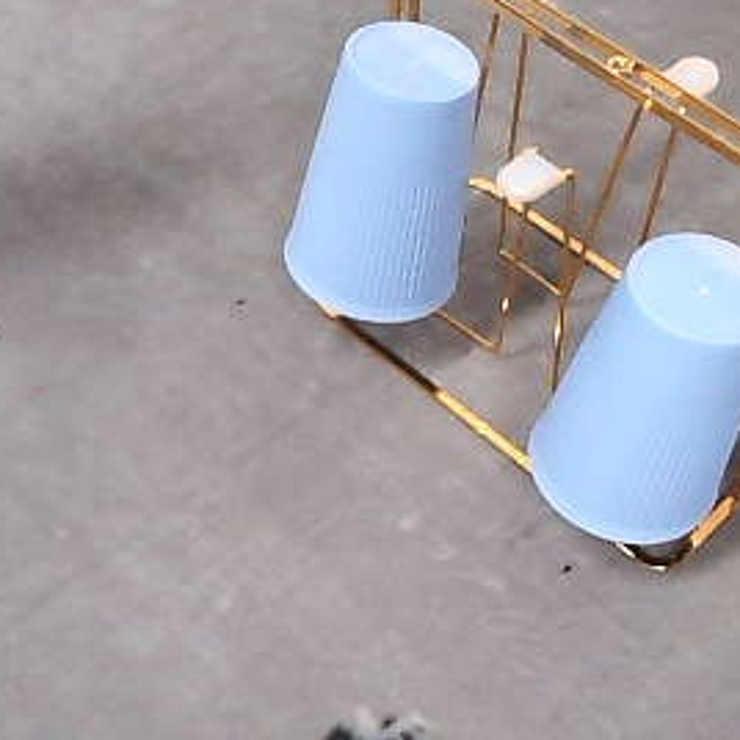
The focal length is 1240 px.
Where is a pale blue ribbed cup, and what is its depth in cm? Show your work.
Position in the image: (374, 241)
Edge pixels: (364, 317), (399, 24)
Apparent size = √((399 − 364)² + (317 − 24)²) = 295 px
Actual size ≈ 12.2 cm
Depth = focal length × actual size ÷ apparent size = 1240 × 12.2 ÷ 295 = 51.3 cm
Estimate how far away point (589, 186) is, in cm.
67.4
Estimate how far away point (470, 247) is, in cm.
64.7
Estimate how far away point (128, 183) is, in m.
0.654
